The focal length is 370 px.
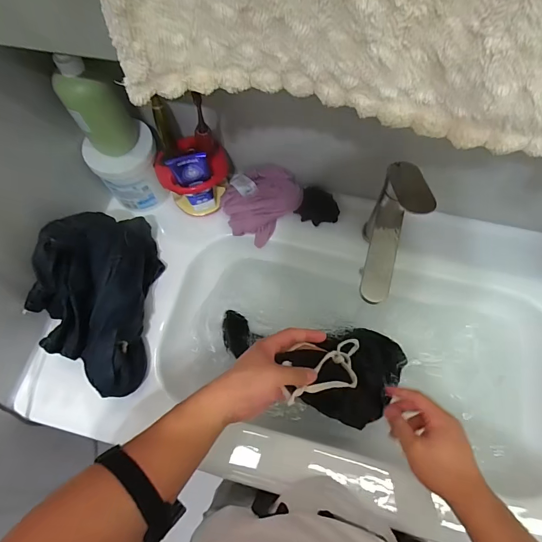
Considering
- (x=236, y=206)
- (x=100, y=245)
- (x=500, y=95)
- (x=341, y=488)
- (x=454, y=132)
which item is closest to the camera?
(x=500, y=95)

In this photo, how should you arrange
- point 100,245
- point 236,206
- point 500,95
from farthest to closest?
1. point 236,206
2. point 100,245
3. point 500,95

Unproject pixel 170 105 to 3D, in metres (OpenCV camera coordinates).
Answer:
(-0.161, -0.264, 0.586)

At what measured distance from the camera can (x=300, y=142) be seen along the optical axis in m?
0.602

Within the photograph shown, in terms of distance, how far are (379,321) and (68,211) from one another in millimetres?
573

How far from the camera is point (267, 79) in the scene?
0.285 m

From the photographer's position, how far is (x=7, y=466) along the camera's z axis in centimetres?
61.1

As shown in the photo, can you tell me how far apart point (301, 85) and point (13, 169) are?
1.491 feet

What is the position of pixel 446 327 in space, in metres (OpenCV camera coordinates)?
(0.325, 0.105, 0.679)

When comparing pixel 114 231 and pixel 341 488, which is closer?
pixel 341 488

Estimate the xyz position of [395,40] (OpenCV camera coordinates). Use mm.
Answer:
(76, -141, 225)

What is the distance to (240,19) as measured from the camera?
0.246 meters

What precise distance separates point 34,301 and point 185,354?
0.243 m

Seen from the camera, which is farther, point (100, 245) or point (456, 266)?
point (456, 266)

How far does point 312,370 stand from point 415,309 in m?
0.336

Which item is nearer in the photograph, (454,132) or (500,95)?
(500,95)

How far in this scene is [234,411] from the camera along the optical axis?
41.9 centimetres

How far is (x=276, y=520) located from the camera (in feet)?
1.194

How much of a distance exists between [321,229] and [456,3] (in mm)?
467

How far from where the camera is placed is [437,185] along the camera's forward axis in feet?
1.924

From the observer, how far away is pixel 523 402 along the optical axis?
0.590 meters

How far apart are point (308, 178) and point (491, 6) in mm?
454

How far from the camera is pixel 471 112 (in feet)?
0.810
